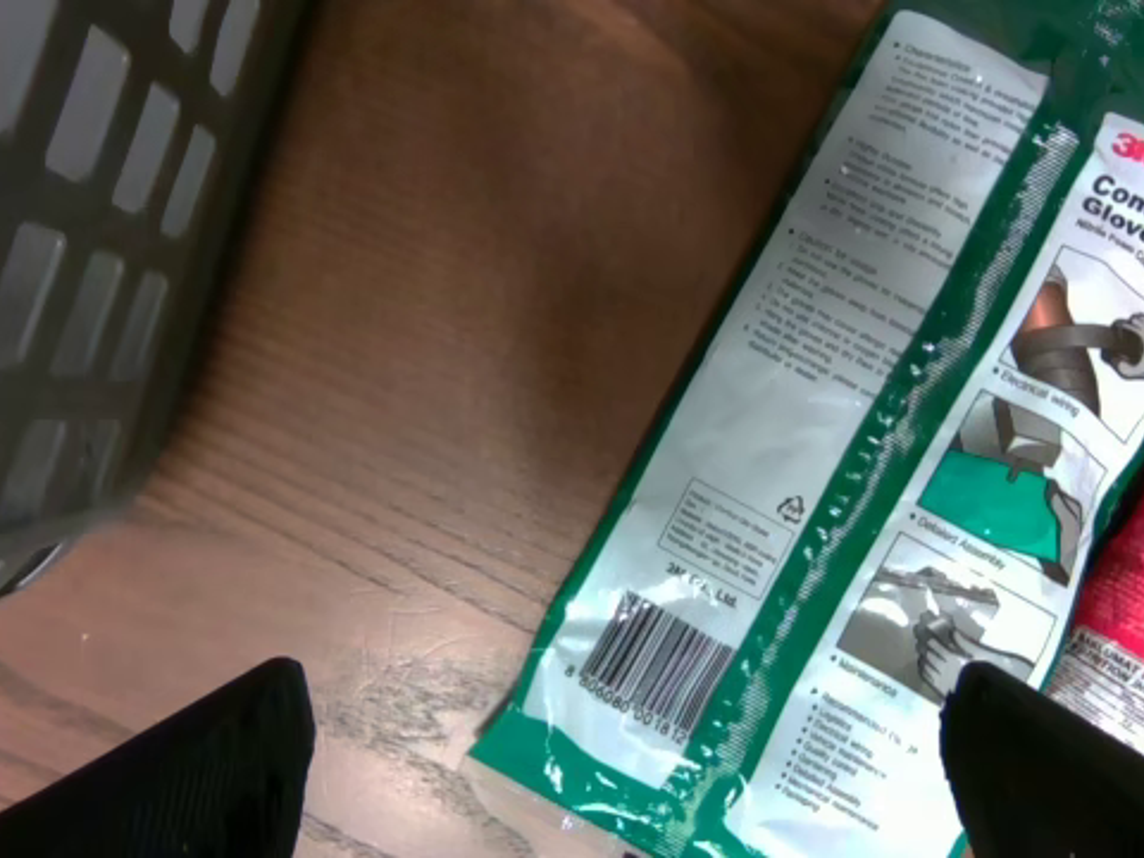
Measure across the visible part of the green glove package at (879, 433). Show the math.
Actual size: about 12.5 cm
Edge pixels: (706, 340), (1090, 547)
Size in the image = sqrt((1090 - 706)^2 + (547 - 340)^2) = 436 px
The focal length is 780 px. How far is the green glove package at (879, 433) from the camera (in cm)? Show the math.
Depth = focal length * actual size / size in the image = 780 * 12.5 / 436 = 22.4 cm
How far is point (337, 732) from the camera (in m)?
0.231
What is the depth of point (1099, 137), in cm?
22.3
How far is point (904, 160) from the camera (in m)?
0.225
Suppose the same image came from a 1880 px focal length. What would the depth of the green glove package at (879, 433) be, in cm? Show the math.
Depth = focal length * actual size / size in the image = 1880 * 12.5 / 436 = 53.9 cm
